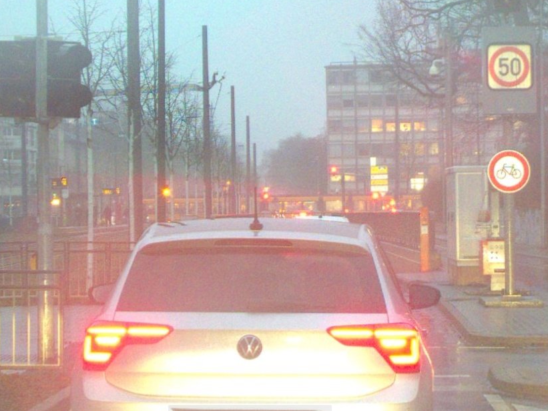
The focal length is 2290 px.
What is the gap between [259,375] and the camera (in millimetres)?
9919

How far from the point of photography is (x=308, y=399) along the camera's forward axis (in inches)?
391

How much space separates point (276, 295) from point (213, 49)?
1.10 metres

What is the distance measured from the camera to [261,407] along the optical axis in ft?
32.6

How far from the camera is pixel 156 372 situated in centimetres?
994

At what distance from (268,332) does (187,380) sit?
1.34 feet

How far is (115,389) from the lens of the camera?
9.97 m

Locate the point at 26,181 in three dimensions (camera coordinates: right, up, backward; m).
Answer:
(-1.06, 0.10, -9.85)

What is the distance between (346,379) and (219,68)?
57.3 inches

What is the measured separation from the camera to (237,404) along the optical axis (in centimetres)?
993

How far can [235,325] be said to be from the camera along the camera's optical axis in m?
9.92

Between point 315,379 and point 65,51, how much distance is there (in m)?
12.8

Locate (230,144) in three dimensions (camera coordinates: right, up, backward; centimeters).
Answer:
(-19, 26, -998)

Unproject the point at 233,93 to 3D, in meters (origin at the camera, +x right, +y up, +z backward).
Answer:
(-0.17, 0.49, -10.03)

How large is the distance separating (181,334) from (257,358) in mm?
397

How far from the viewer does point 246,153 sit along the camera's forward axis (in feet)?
32.6

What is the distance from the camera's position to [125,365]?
9904mm
